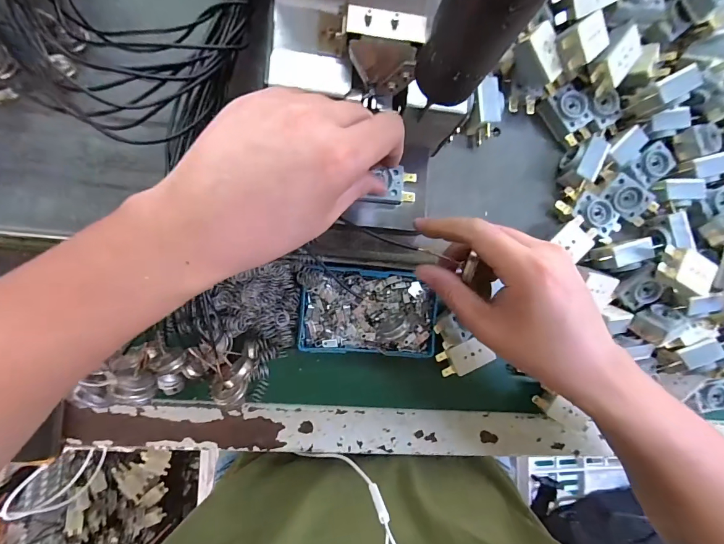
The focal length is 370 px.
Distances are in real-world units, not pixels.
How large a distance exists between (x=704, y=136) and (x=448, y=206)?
0.22 meters

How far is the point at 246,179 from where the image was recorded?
16.7cm

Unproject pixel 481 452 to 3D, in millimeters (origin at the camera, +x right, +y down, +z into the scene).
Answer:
(110, 165, 338)

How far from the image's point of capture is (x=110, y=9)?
0.28 metres

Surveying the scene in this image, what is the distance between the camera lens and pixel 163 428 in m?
0.30

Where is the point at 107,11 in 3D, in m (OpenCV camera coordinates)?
(-0.197, -0.201, 0.284)

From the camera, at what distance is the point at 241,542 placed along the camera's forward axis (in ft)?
0.88

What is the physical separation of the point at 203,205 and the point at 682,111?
38.3 cm

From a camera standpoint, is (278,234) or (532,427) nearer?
(278,234)

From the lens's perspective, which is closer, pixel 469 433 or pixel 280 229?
pixel 280 229

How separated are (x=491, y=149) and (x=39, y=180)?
0.35m

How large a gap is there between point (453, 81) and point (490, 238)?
0.09m

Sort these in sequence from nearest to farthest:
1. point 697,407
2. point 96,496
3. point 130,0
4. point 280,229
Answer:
point 280,229, point 130,0, point 697,407, point 96,496

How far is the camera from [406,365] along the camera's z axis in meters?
0.32

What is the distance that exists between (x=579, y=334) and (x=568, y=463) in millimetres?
485

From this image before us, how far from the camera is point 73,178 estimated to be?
0.906ft

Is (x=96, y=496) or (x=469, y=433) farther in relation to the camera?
(x=96, y=496)

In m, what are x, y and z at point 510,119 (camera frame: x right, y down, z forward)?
(0.128, -0.131, 0.316)

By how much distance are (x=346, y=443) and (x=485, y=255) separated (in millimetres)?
211

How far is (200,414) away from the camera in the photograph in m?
0.31

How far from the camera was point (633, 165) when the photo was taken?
0.31m

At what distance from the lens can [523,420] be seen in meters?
0.34

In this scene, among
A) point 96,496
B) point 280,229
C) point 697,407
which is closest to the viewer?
point 280,229
